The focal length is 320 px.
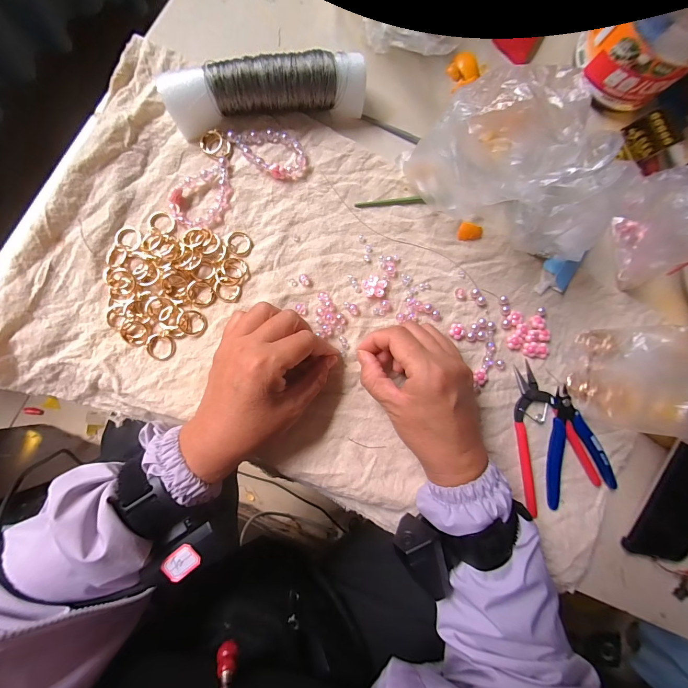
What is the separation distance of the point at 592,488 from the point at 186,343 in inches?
17.03

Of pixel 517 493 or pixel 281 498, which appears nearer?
pixel 517 493

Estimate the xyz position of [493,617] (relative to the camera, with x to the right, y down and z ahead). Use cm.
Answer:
(11.6, 21.3, 24.6)

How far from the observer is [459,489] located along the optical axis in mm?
248

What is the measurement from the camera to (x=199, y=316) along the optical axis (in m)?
0.286

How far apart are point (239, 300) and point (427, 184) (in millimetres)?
216

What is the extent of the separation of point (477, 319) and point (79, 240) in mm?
372

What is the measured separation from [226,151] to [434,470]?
0.340m

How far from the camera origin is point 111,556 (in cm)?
21.0

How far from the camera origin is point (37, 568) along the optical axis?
0.716ft

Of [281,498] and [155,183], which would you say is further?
[281,498]

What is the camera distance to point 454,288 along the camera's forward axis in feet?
1.061

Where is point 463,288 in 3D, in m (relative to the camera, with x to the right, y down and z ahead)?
(0.123, -0.057, 0.325)

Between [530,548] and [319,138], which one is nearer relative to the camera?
[530,548]

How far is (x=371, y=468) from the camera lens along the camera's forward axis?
0.298 m

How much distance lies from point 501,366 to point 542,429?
8.1 cm

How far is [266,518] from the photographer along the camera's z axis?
0.748 metres

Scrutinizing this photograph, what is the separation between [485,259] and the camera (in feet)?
1.083

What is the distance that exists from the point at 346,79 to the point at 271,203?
12.9cm

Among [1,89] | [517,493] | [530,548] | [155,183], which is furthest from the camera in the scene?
[1,89]

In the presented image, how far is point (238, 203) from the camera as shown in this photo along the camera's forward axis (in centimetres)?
29.8

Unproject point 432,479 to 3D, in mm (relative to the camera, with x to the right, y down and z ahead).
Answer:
(73, 111, 259)

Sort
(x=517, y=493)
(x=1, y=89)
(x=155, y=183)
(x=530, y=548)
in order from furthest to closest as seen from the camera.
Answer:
(x=1, y=89)
(x=517, y=493)
(x=155, y=183)
(x=530, y=548)
